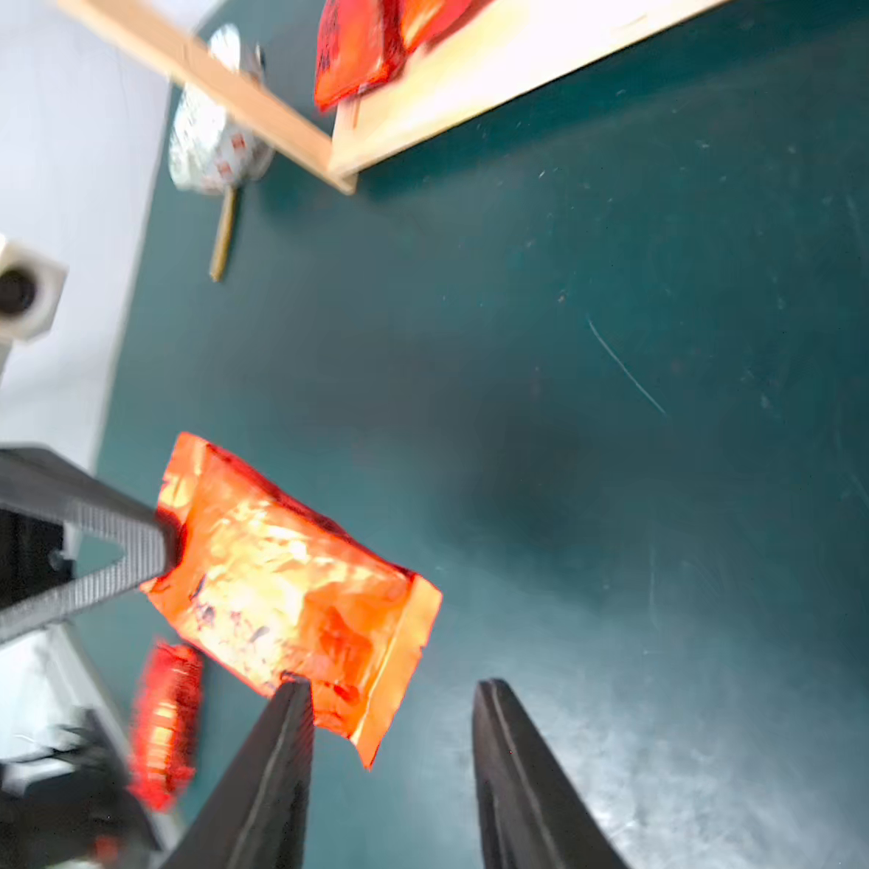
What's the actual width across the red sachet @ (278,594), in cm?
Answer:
5.1
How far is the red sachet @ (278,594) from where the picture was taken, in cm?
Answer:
14.5
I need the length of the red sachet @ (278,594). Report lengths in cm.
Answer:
8.3
